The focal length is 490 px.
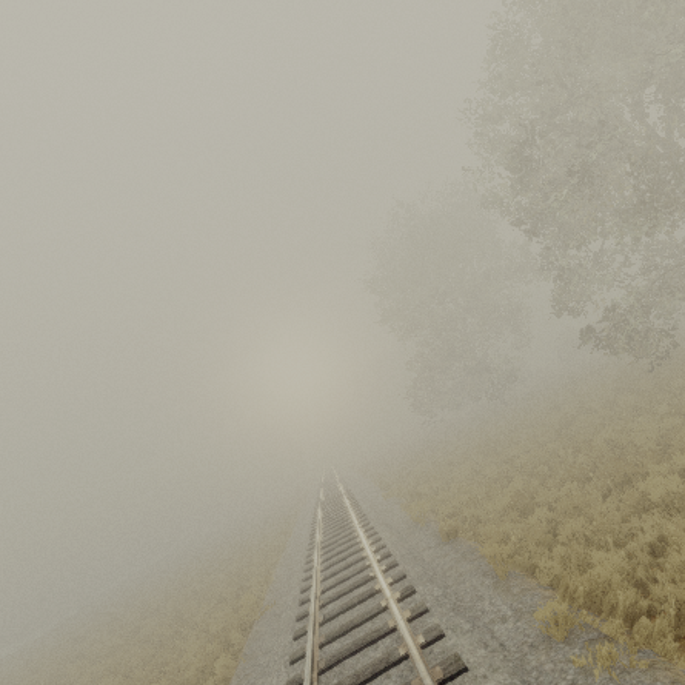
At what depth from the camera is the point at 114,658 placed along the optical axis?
54.9 feet

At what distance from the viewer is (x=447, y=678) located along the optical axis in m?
5.38

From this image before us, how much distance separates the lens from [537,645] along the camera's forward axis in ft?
17.8

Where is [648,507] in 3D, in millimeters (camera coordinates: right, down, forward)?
(5555, 3004, 8246)

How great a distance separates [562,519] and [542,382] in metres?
32.3

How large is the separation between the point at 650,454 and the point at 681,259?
16.8m

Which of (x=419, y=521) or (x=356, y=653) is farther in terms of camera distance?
(x=419, y=521)

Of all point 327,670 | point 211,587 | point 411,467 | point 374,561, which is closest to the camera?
point 327,670

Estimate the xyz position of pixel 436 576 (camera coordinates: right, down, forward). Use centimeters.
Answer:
(185, 458, 914)

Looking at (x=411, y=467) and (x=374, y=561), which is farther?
(x=411, y=467)

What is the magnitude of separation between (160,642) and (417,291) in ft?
86.4

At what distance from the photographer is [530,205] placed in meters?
17.5

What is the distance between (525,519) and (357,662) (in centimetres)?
497

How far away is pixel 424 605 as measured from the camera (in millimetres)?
7678

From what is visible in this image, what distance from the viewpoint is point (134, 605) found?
2967 cm

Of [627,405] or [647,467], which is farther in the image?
[627,405]

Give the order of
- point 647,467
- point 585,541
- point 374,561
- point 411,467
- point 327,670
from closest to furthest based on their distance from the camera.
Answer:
1. point 327,670
2. point 585,541
3. point 647,467
4. point 374,561
5. point 411,467
